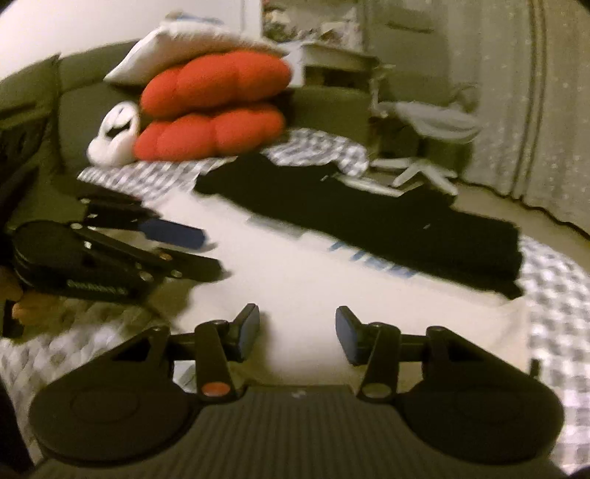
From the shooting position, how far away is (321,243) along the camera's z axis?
25.0 cm

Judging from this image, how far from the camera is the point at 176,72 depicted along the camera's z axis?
434 millimetres

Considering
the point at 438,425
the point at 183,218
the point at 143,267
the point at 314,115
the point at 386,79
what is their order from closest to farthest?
1. the point at 438,425
2. the point at 143,267
3. the point at 183,218
4. the point at 314,115
5. the point at 386,79

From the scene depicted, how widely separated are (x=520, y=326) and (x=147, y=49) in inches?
27.80

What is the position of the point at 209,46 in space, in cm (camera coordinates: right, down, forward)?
(-18.4, -42.3, 45.3)

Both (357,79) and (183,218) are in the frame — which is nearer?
(183,218)

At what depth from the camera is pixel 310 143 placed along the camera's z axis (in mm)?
624

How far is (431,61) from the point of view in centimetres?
114.6

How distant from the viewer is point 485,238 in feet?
0.710

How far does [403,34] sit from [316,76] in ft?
1.933

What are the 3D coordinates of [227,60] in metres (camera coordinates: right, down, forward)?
(-0.133, -0.359, 0.437)

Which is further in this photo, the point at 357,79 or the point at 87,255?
the point at 357,79

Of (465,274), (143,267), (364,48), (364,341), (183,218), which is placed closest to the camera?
(364,341)

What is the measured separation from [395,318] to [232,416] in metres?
0.152

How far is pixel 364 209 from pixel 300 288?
0.130 m

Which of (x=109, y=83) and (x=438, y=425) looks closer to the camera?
(x=438, y=425)

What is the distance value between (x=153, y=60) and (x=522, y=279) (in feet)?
2.338

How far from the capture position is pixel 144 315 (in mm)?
176

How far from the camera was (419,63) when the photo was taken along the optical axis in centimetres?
115.5

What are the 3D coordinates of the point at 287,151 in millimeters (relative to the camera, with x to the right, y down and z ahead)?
(-18, -195, 550)

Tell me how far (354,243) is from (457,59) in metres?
1.642

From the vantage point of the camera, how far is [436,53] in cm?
112.8

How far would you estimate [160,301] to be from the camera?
7.40 inches
